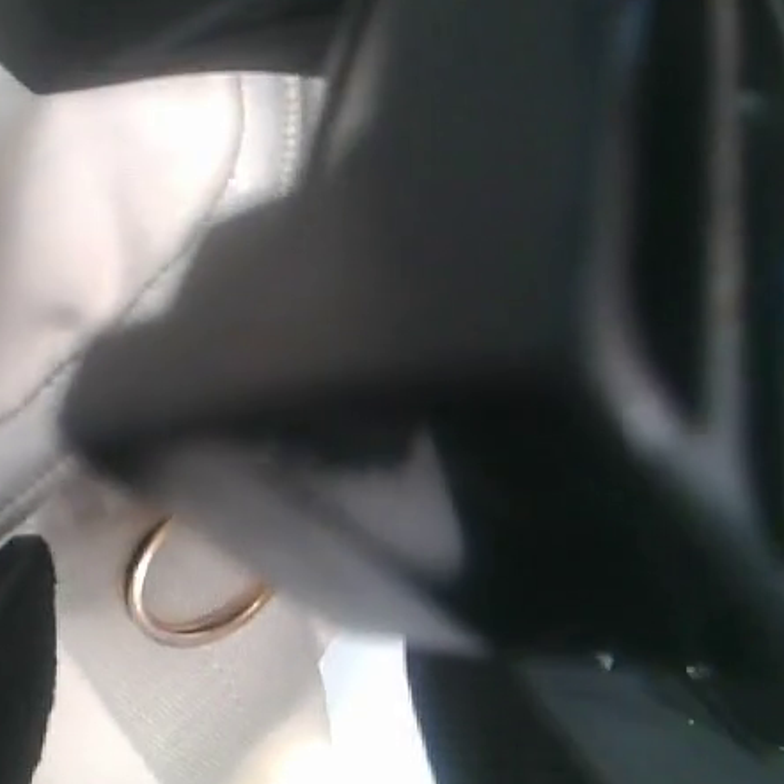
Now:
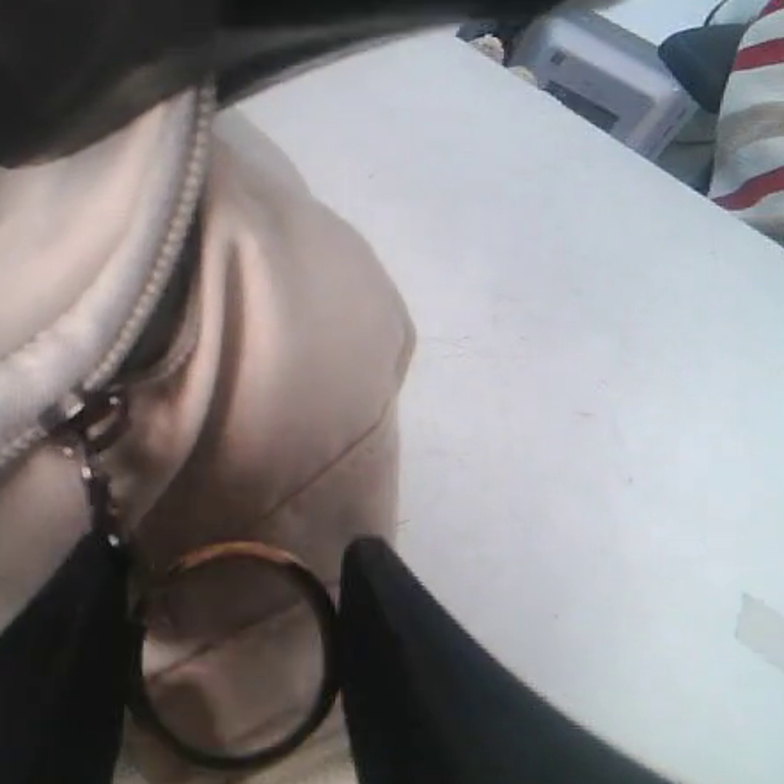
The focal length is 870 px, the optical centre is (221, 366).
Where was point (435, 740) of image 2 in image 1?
on the gripper
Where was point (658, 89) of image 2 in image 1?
out of view
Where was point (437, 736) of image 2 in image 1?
on the gripper
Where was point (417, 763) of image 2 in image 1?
on the gripper
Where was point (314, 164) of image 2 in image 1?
out of view
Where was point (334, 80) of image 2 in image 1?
out of view
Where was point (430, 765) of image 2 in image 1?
on the gripper
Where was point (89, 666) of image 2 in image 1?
on the gripper
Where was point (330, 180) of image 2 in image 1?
out of view
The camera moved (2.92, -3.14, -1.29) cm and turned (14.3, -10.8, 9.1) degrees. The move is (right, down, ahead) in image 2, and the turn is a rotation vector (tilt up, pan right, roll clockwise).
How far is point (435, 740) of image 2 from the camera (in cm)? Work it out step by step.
Same point in image 1: it moves with the camera, so can't triangulate
Depth by eye ≈ 7.1 cm
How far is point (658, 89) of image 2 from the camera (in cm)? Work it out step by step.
Same point in image 1: out of view, so can't triangulate
Depth by eye ≈ 158.9 cm
